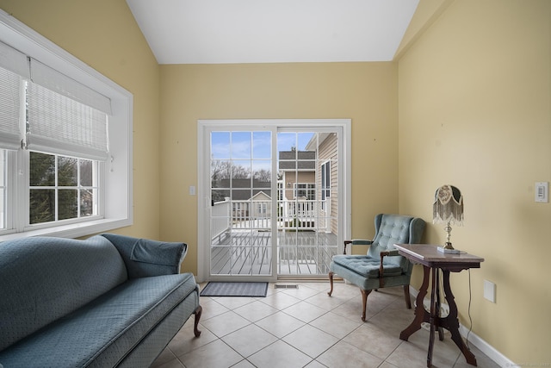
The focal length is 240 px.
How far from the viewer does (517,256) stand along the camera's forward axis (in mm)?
1632

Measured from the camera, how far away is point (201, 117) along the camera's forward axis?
3.26 m

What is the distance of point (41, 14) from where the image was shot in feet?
5.56

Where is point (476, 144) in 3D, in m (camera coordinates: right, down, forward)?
(1.64, -0.32, 1.97)

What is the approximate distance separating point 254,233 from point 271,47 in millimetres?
2439

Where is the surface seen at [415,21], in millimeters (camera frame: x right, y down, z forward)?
(1537, -1778, 2648)

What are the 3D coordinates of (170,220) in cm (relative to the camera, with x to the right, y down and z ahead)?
(-142, 49, 327)

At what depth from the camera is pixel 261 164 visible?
334cm

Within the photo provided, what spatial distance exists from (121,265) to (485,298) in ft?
9.57

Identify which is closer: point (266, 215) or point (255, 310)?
point (255, 310)

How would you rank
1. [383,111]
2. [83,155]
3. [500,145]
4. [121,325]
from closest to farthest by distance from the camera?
[121,325], [500,145], [83,155], [383,111]

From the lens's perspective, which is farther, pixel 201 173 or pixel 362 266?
pixel 201 173

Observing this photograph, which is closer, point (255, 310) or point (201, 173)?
point (255, 310)

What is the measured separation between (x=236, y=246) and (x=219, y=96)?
81.7 inches

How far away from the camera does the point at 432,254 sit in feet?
6.00

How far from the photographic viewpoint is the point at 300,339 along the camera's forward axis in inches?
79.2

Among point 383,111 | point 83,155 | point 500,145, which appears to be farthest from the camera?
point 383,111

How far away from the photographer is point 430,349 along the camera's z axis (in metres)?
1.73

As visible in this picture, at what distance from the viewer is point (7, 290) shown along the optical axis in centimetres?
121

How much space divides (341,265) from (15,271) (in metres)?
2.54

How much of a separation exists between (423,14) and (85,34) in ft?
10.6

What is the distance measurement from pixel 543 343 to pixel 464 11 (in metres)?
2.52

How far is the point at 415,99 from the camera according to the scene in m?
2.83
